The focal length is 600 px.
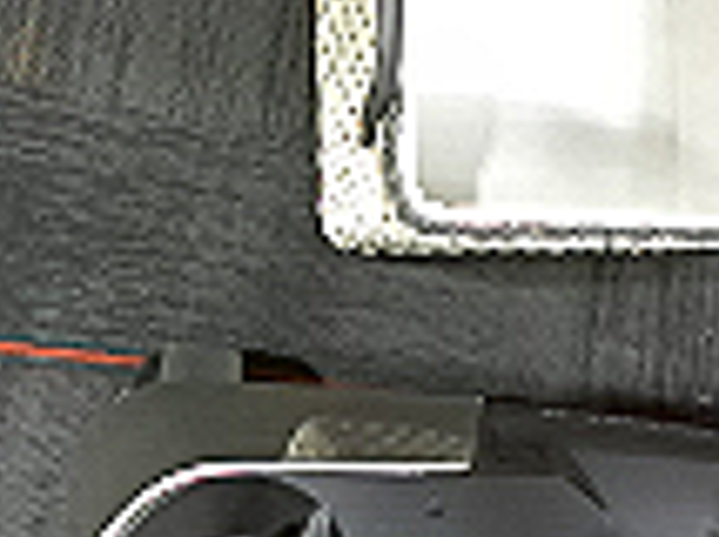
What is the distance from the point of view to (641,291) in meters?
0.615

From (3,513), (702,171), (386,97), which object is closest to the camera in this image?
(386,97)

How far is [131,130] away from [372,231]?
0.707ft

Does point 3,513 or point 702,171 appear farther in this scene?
point 702,171

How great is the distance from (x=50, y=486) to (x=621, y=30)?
0.652 m

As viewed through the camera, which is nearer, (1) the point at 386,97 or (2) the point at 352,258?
(1) the point at 386,97

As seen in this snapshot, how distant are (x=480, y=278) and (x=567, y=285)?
0.098 metres

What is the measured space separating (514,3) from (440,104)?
0.129 m

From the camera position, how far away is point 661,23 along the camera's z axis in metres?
0.598

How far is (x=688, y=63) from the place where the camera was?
0.579 meters

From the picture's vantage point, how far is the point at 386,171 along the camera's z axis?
0.373 meters

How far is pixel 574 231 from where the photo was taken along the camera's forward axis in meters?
0.410

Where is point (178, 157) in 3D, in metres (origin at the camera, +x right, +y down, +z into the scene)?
(-0.144, -0.089, 0.497)

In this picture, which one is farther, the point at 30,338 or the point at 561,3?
the point at 561,3

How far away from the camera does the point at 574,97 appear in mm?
580

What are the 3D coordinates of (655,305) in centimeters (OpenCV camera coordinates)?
(31.5, 3.9, 61.9)

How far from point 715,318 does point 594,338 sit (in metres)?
0.162

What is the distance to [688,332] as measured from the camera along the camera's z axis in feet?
2.064

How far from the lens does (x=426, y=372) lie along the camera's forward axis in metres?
0.546

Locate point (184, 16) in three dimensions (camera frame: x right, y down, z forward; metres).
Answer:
(-0.140, -0.204, 0.503)

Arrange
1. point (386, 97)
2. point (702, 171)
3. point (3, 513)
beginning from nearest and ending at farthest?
1. point (386, 97)
2. point (3, 513)
3. point (702, 171)

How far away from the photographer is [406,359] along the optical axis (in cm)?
54.1

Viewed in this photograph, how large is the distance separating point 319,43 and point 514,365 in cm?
34.3
